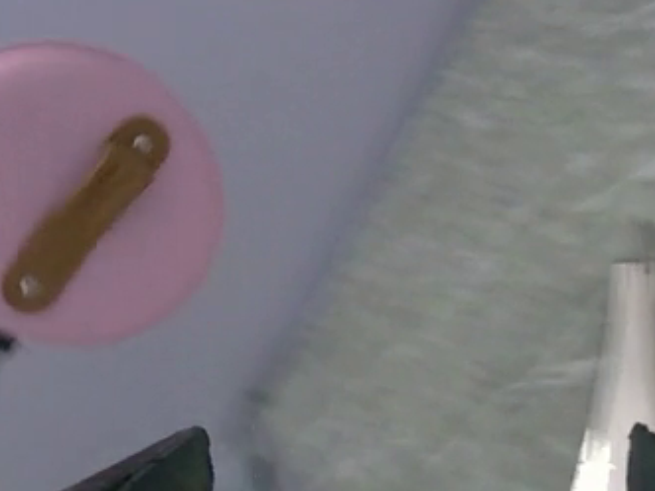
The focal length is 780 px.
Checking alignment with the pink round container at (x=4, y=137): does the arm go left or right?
left
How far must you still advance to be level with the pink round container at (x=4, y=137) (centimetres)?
13.6
